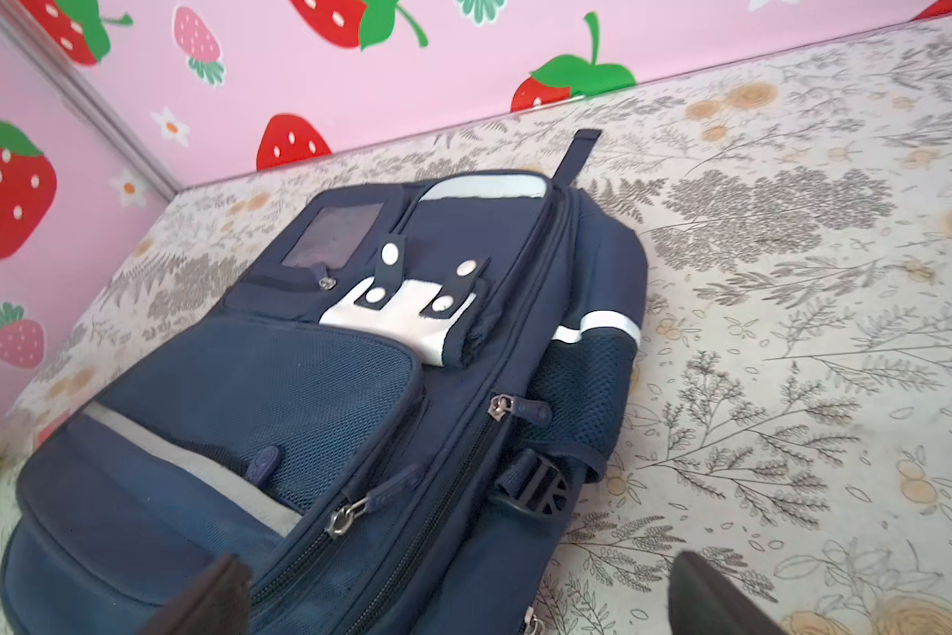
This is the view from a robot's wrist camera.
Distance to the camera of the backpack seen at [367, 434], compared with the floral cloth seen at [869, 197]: closer.
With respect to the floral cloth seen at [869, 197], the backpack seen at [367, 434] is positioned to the left in the frame.
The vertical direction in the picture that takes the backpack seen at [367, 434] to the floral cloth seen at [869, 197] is up.
